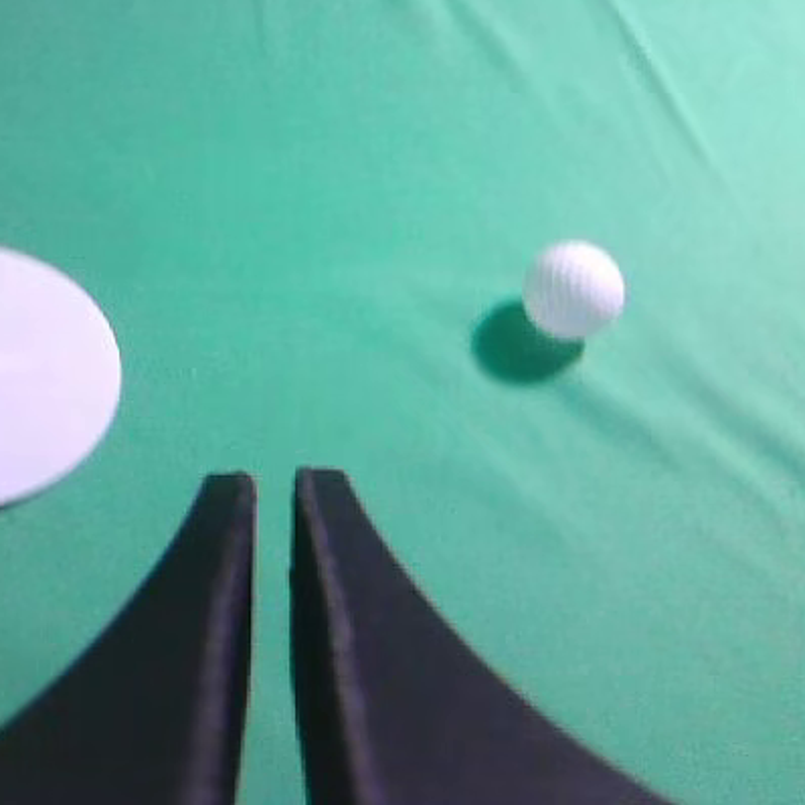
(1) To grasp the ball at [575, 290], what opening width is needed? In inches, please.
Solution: 1.5 in
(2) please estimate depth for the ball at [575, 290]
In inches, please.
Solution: 15.7 in
